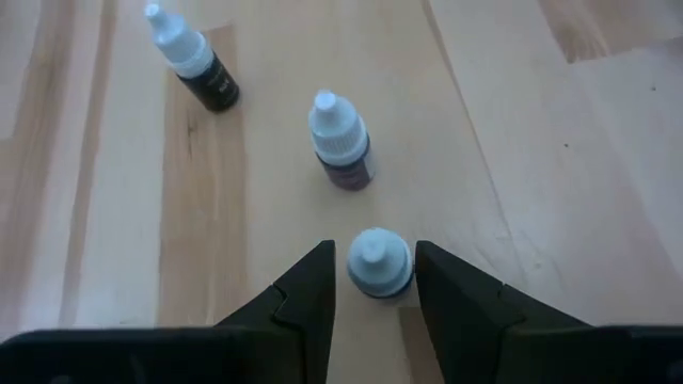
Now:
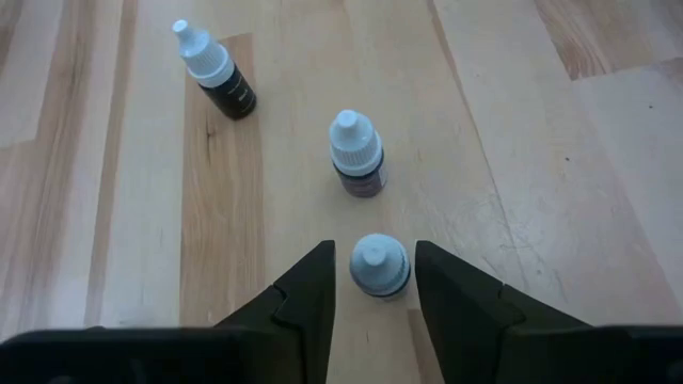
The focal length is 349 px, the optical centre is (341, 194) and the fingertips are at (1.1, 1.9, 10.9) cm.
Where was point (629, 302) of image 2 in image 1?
[633, 294]
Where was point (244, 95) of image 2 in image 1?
[225, 86]
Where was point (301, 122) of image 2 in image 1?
[285, 114]
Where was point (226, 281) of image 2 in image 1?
[207, 279]
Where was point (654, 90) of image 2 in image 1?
[655, 71]
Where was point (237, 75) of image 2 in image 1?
[217, 65]
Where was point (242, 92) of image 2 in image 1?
[223, 83]
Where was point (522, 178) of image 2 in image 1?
[518, 167]
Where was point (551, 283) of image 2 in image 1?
[550, 276]
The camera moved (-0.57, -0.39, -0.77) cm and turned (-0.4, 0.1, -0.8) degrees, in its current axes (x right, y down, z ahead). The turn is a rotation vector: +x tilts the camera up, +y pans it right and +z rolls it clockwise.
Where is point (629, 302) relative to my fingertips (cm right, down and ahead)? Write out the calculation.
Same point in image 1: (633, 294)
Lens distortion: small
With the camera's turn undone = (633, 294) rotated by (0.4, -0.1, 0.8) degrees = (630, 295)
Parallax in y = 295 - 302 = -7 px, too small to triangulate
Depth ≈ 11.5 cm
Right of the camera = (x - centre x) · depth / focal length = (629 - 341) · 11.5 / 349 = 9.5 cm
Down from the camera = (y - centre y) · depth / focal length = (302 - 194) · 11.5 / 349 = 3.6 cm
Offset = (right, down, depth) - fingertips = (9.5, 3.6, 11.5) - (1.1, 1.9, 10.9) = (8.4, 1.7, 0.6) cm
Between the fingers? no
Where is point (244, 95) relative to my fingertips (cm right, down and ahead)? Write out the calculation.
Same point in image 1: (225, 86)
Lens distortion: small
With the camera's turn undone = (225, 86) rotated by (0.4, -0.1, 0.8) degrees = (226, 82)
Parallax in x = 226 - 244 = -18 px
Pixels from centre = 226 - 341 = -115 px
Depth = (focal length · move right - pixels from centre · move ahead) / parallax = (349 · (-0.57) - (-115) · (-0.77)) / (-18) = (-198.93 - 88.55) / (-18) = -287.48 / (-18) = 16.0 cm
Right of the camera = (x - centre x) · depth / focal length = (244 - 341) · 16.0 / 349 = -4.4 cm
Down from the camera = (y - centre y) · depth / focal length = (95 - 194) · 16.0 / 349 = -4.5 cm
Offset = (right, down, depth) - fingertips = (-4.4, -4.5, 16.0) - (1.1, 1.9, 10.9) = (-5.5, -6.4, 5.1) cm
Between the fingers? no
